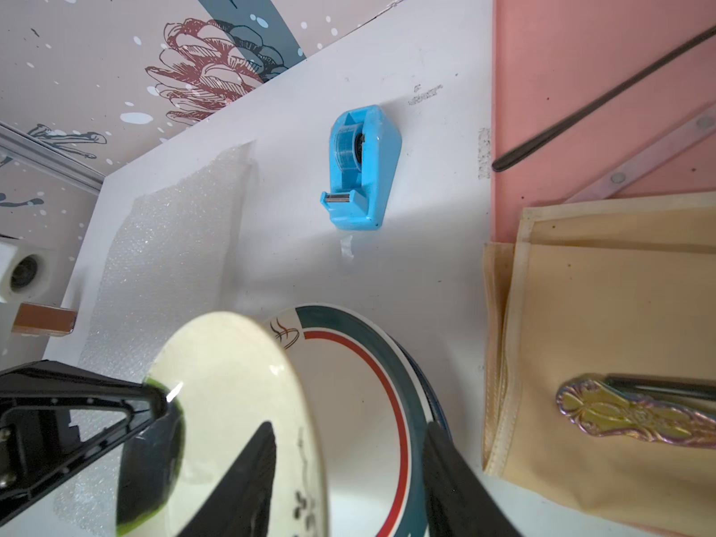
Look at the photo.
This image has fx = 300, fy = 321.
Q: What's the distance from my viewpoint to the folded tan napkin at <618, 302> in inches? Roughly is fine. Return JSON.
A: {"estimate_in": 7}
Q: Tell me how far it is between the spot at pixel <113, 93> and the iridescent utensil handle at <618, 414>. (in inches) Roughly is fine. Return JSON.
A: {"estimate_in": 30}
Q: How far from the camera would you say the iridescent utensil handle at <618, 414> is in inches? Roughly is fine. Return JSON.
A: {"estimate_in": 6}
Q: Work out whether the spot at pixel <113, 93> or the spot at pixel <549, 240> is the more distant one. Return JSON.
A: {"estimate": "spot at pixel <113, 93>"}
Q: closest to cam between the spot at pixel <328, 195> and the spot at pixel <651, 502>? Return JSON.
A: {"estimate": "spot at pixel <651, 502>"}
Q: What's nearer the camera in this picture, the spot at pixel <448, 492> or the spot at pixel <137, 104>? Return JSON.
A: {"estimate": "spot at pixel <448, 492>"}
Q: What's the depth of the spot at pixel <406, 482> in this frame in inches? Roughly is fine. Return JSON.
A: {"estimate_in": 7}
